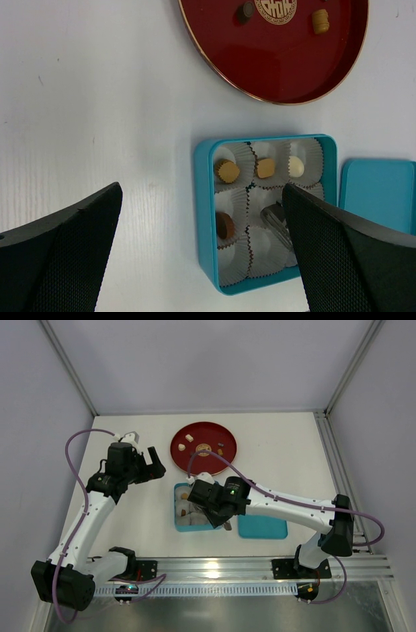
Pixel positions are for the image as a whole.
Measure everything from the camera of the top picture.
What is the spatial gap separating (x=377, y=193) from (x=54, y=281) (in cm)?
51.4

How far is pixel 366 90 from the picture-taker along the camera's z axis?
1.429ft

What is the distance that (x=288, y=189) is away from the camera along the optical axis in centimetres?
14.2

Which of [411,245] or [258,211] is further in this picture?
[258,211]

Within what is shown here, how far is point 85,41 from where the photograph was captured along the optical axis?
0.286 meters

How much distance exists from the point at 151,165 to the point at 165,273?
0.139 metres

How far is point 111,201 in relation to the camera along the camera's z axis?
133mm

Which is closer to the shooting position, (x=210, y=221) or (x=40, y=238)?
(x=40, y=238)

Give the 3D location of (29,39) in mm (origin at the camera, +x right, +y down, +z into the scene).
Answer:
(-184, -120, 268)

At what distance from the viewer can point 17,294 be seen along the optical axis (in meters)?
0.066

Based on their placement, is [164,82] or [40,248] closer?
[40,248]

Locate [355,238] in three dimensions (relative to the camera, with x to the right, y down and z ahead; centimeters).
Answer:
(4.4, 2.5, 7.9)

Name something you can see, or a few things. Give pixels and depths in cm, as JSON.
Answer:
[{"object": "teal box", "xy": [205, 216], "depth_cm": 31.2}]

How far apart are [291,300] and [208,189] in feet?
0.846

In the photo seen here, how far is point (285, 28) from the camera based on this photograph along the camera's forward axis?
37.0 centimetres

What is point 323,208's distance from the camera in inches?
4.12

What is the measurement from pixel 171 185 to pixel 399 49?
45.9cm

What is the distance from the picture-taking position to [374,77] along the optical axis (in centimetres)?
44.0
